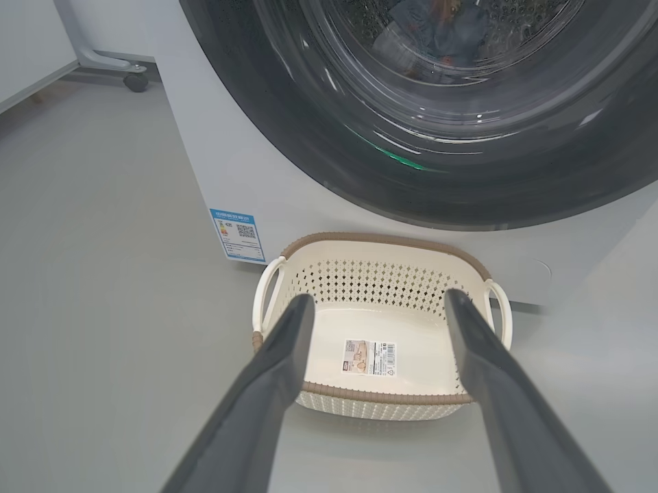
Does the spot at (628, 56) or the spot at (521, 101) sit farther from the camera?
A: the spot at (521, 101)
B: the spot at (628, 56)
A
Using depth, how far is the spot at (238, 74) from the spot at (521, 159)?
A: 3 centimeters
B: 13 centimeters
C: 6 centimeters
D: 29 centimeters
D
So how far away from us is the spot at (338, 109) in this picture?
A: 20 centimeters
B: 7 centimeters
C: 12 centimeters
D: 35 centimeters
D
